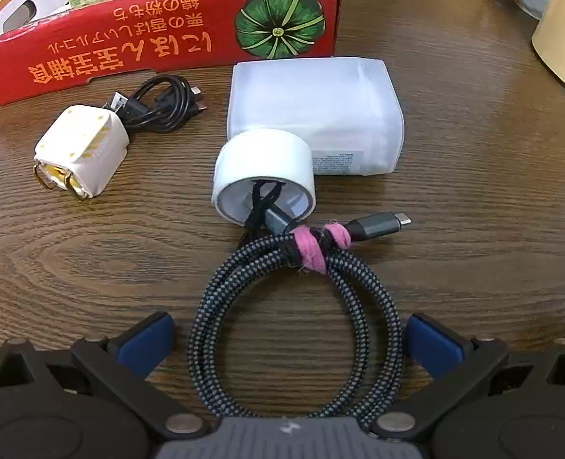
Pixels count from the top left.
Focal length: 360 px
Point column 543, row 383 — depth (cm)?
6.1 centimeters.
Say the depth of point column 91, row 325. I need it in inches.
6.1 inches.
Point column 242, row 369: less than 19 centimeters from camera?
Yes.
